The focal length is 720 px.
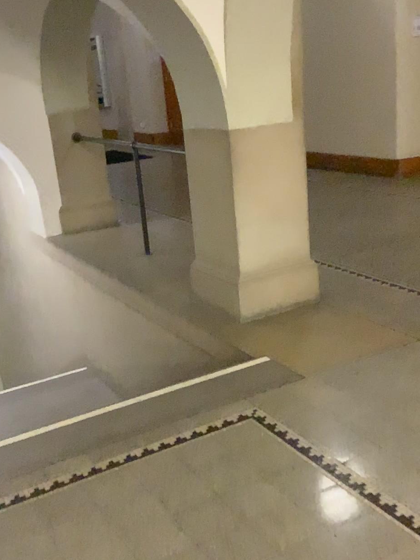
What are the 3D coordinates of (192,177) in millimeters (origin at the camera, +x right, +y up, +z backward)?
(-106, 643, -4551)

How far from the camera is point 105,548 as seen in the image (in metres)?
2.43

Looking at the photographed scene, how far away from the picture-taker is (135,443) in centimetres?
308

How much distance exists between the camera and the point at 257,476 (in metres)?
2.76

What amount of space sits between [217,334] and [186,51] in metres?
1.63

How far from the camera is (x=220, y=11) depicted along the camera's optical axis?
12.7 feet

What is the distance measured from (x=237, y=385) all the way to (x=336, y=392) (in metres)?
0.48

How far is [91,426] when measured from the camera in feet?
10.8

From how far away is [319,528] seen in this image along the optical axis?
7.98 feet

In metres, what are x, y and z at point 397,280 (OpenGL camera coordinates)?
(1.25, 0.00, -4.83)

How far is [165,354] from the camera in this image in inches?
190

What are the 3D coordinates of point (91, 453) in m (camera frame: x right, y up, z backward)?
(-0.50, -0.73, -3.01)

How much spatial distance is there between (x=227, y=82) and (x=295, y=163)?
68 centimetres

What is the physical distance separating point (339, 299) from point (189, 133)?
140cm

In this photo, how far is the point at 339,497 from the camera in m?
2.59

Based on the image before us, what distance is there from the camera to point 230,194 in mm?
4225
